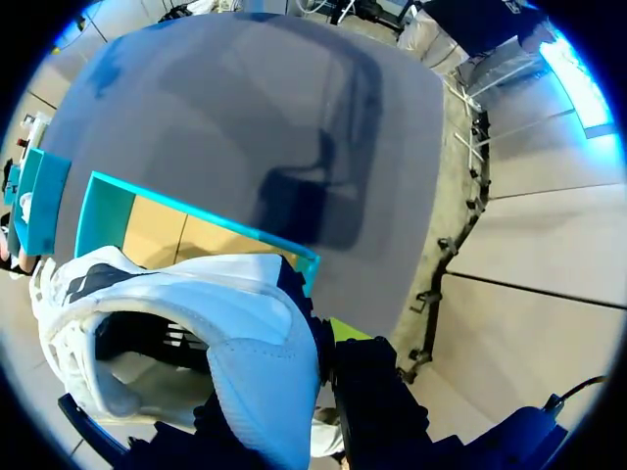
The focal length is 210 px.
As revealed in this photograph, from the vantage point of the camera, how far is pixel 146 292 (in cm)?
6.5

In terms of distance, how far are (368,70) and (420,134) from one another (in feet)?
0.68

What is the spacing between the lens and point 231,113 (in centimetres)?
33.2

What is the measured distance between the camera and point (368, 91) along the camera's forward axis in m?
0.37

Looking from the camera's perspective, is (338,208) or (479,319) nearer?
(338,208)

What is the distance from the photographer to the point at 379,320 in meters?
0.38

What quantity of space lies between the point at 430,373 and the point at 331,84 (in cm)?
171.9

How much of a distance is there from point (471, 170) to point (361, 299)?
5.667ft

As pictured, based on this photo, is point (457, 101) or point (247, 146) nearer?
point (247, 146)

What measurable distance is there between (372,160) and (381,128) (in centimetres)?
8.4

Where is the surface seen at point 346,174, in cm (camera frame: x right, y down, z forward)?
(6.3, -12.0, 36.5)

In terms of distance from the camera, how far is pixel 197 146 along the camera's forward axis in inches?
12.75

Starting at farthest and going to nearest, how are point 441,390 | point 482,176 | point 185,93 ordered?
point 482,176
point 441,390
point 185,93

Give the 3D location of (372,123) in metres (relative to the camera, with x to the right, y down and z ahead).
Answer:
(0.128, -0.243, 0.373)

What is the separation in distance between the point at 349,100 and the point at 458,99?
2039mm

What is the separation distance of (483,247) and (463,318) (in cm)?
46.0

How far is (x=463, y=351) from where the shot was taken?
2.759ft

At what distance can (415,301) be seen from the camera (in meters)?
1.23

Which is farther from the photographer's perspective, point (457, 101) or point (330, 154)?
point (457, 101)

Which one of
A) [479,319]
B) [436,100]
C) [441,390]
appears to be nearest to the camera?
[436,100]

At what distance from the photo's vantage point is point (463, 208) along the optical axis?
130.0cm

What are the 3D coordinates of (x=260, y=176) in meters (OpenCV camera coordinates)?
(-0.090, -0.110, 0.343)

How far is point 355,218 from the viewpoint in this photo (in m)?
0.37
